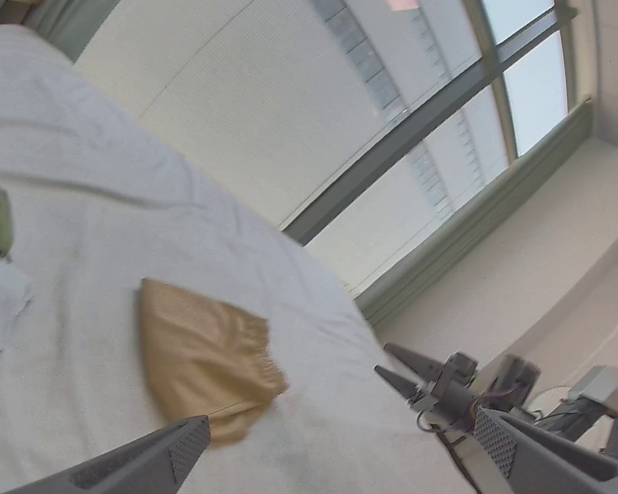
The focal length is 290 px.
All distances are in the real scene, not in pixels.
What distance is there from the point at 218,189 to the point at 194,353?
884 mm

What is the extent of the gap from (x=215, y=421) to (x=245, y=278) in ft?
1.495

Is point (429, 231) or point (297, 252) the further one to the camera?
point (429, 231)

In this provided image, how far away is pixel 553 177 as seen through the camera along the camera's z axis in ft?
6.117

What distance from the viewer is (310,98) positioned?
4.279 feet

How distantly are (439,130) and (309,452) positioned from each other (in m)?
1.757

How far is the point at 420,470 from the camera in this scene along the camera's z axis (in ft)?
2.111

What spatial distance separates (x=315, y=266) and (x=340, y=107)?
0.827m

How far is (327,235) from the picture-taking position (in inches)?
68.45

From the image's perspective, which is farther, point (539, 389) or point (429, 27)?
point (539, 389)

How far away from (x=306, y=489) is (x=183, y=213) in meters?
0.688

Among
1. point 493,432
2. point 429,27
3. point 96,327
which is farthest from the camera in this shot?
point 429,27

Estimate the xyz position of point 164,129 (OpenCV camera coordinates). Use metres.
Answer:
(-0.616, -0.502, 1.118)

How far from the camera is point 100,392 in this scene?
0.262 m

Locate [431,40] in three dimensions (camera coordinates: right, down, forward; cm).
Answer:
(63.3, -113.8, 128.6)

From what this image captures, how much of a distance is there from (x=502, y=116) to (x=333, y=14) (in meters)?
1.350

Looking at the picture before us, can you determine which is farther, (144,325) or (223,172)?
(223,172)

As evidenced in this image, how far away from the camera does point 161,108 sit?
107.0 centimetres

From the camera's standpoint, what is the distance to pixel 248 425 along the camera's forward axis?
1.284 ft

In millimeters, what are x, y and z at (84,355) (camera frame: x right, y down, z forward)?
(-272, 122, 278)

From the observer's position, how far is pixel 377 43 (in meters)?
1.231

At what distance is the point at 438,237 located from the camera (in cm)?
188.2

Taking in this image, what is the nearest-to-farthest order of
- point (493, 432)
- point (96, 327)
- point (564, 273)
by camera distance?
point (493, 432), point (96, 327), point (564, 273)
